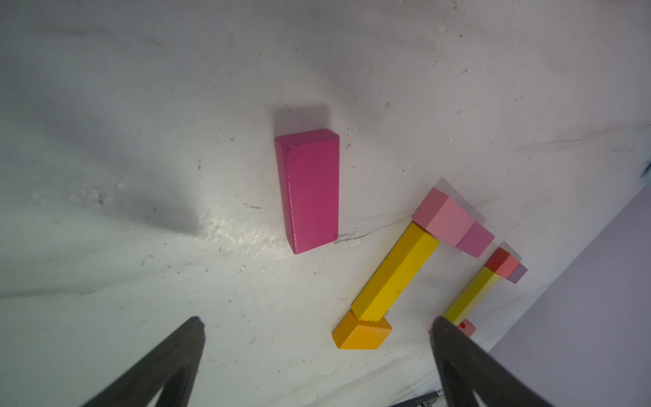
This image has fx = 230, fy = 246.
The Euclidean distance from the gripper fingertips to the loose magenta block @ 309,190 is 5.8 centimeters.
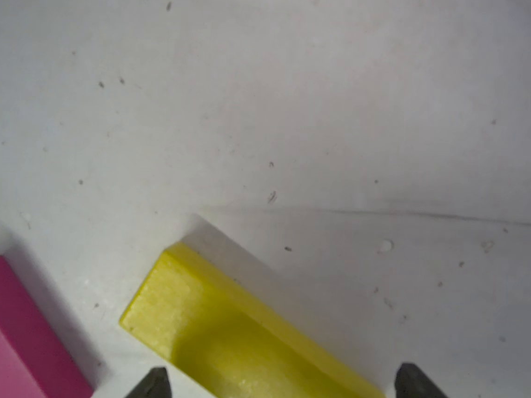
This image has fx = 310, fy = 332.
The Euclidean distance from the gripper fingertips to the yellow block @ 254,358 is 1.1 centimeters.
